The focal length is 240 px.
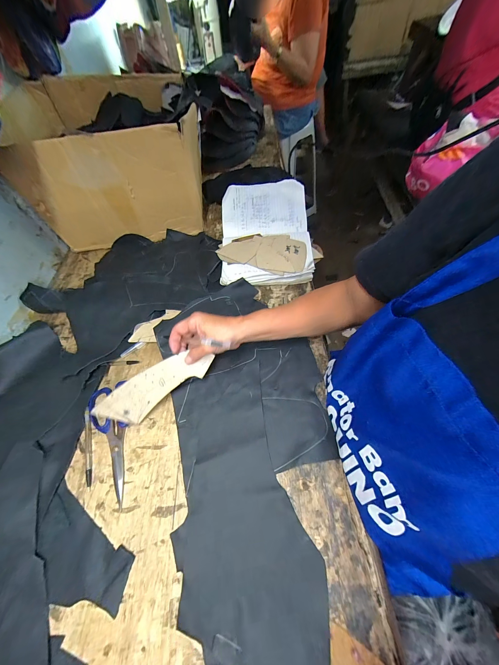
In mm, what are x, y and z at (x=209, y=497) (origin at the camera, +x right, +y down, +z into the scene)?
(-56, 229, 335)

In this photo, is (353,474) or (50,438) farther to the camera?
(50,438)

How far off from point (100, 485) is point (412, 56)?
8.869 feet

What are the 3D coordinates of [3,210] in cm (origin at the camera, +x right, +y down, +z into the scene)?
(-52.0, -25.8, 50.9)

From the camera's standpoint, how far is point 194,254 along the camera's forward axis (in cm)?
59.0

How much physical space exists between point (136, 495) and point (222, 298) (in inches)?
14.22

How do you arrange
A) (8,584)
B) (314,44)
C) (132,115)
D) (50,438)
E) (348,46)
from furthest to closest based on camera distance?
(348,46)
(314,44)
(132,115)
(50,438)
(8,584)

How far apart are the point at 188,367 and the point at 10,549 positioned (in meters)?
0.319

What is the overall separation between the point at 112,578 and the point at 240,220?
65.3 centimetres

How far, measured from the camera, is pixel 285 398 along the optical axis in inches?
15.67

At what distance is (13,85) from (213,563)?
1.028m

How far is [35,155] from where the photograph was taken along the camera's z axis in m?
0.441

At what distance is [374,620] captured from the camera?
10.40 inches

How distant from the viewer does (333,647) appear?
252 millimetres

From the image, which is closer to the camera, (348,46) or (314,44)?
(314,44)

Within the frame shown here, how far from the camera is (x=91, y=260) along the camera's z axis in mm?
623

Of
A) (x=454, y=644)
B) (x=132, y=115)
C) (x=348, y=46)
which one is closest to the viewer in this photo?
(x=132, y=115)

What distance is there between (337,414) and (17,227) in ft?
2.491

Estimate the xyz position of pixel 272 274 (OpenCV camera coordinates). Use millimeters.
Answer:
(48, -123, 511)

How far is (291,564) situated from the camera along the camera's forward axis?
0.294 m

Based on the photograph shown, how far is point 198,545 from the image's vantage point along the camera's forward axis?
31.2 centimetres

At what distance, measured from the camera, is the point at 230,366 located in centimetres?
43.7

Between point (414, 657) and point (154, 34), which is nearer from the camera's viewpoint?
point (414, 657)
